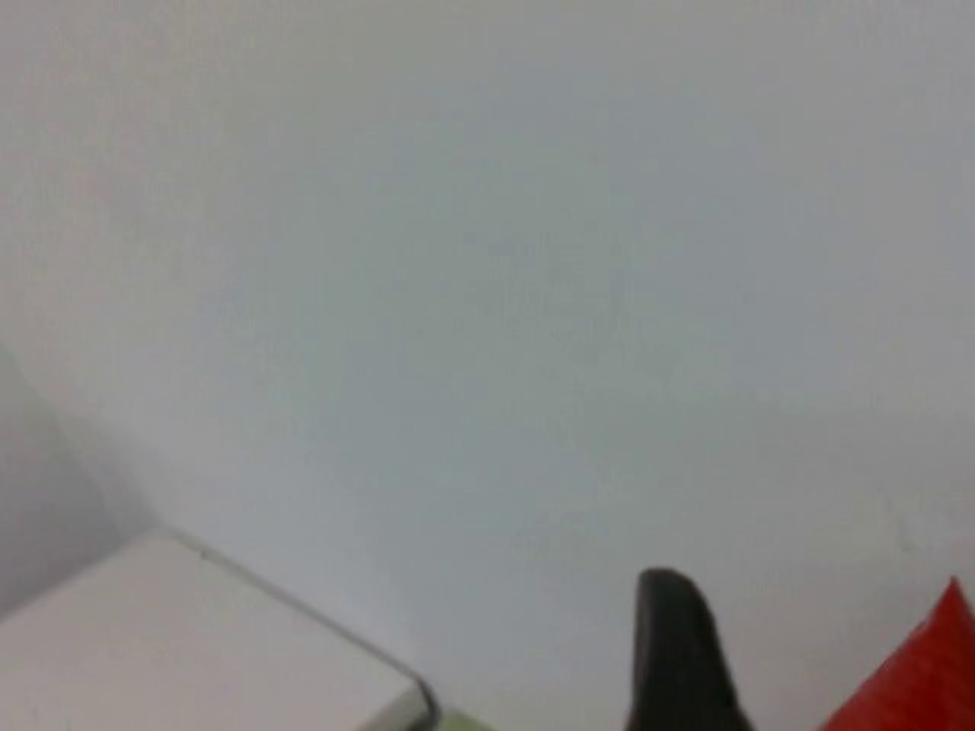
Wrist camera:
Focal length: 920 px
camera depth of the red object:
27.3 cm
